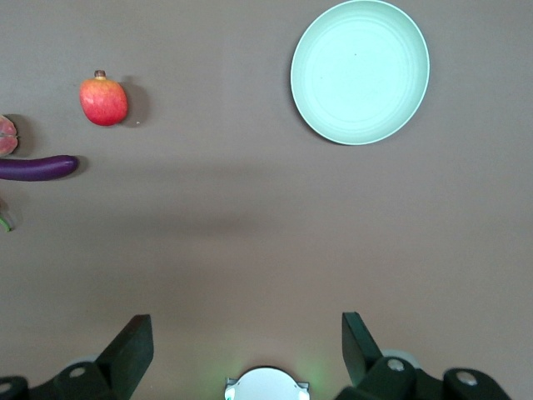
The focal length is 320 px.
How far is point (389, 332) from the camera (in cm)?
67.1
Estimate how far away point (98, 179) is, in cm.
61.7
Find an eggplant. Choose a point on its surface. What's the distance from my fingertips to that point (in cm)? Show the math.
Where the fingertips would meet: pixel (247, 318), depth ≈ 16.4 cm
Eggplant: pixel (54, 167), depth ≈ 57.7 cm
Forward = object depth − fingertip depth = 57.7 − 16.4 = 41.3 cm
Right of the fingertips ≈ -37.5 cm
Down from the fingertips ≈ -12.2 cm
Total distance = √(forward² + right² + down²) = √(41.3² + (-37.5)² + (-12.2)²) = 57.1 cm
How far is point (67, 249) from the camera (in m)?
0.658
